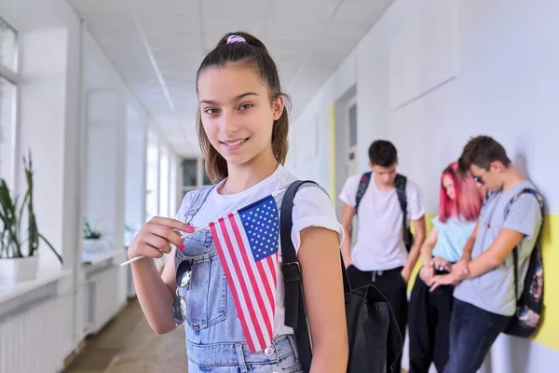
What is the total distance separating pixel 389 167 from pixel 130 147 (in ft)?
19.7

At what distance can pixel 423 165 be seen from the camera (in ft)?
11.9

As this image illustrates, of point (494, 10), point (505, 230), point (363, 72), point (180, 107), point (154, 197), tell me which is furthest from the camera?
point (154, 197)

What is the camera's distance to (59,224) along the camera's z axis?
3.93 meters

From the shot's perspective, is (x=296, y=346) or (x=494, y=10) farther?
(x=494, y=10)

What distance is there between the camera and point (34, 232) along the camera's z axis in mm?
3230

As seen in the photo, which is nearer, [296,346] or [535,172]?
[296,346]

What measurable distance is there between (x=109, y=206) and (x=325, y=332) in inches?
221

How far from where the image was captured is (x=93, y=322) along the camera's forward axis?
16.8 ft

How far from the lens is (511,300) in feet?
7.18

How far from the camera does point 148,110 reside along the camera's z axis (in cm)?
871

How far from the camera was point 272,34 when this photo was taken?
4.84m

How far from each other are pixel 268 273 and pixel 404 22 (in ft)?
11.4

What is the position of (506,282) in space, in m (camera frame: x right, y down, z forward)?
(1.01, 0.43, 2.18)

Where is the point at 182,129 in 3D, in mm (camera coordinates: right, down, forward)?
(-2151, -1266, 10820)

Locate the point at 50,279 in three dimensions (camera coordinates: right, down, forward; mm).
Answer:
(-1565, 634, 3350)

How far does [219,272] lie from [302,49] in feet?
15.6

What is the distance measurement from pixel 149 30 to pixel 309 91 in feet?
10.3

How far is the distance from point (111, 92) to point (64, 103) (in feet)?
7.46

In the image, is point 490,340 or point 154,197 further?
point 154,197

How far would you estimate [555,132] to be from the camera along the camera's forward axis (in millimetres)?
2111

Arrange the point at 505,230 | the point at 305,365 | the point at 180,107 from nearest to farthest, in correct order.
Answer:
the point at 305,365, the point at 505,230, the point at 180,107

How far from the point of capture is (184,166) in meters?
17.7
